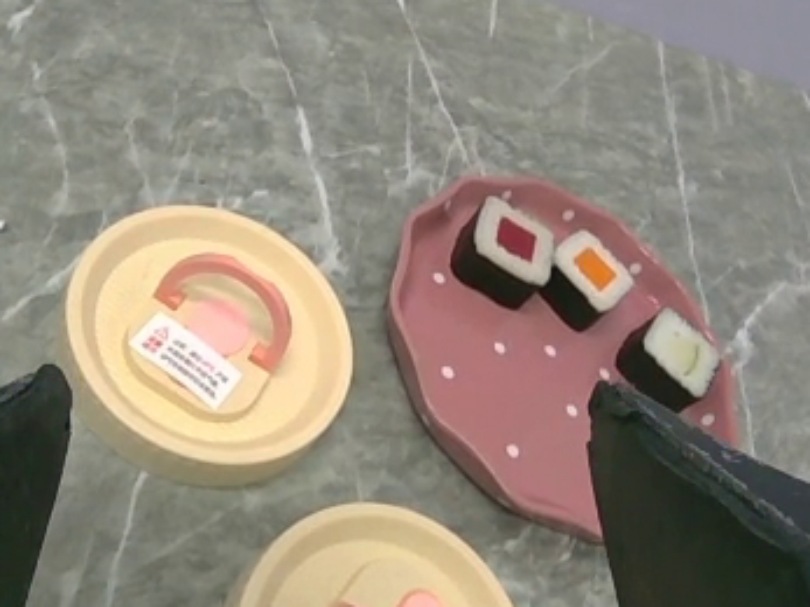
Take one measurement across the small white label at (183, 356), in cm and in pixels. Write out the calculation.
Physical size ≈ 4.0 cm
Edge pixels: (143, 327), (229, 391)
Apparent size = √((229 - 143)² + (391 - 327)²) = 107 px
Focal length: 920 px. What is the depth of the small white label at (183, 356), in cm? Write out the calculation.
Distance from the camera = focal length × physical size / apparent size = 920 × 4.0 / 107 = 34.4 cm
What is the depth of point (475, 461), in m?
0.378
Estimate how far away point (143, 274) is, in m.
0.357
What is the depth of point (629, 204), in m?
0.557
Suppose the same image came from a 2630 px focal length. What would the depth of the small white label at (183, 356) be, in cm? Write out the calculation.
Distance from the camera = focal length × physical size / apparent size = 2630 × 4.0 / 107 = 98.3 cm
